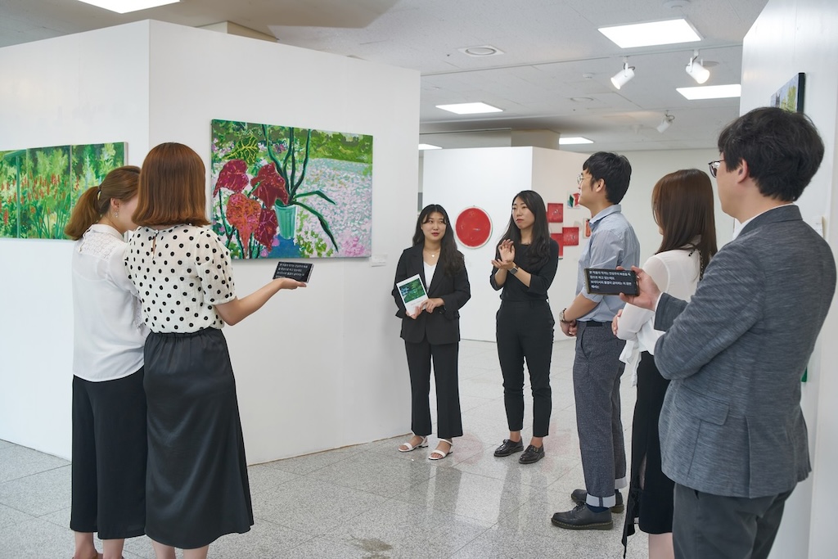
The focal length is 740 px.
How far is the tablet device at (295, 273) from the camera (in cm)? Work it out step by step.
Opposite edges: (275, 269), (310, 273)
Physical size across the line of sight ≈ 13.4 cm
Size in pixels = √((310 - 275)² + (273 - 269)²) = 35 px
Distance from the camera = focal length × physical size / size in pixels = 740 × 13.4 / 35 = 283.3 cm
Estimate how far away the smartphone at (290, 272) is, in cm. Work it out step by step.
Opposite edges: (275, 269), (310, 273)
Physical size across the line of sight ≈ 13.4 cm
Size in pixels = √((310 - 275)² + (273 - 269)²) = 35 px
Distance from the camera = focal length × physical size / size in pixels = 740 × 13.4 / 35 = 283.3 cm
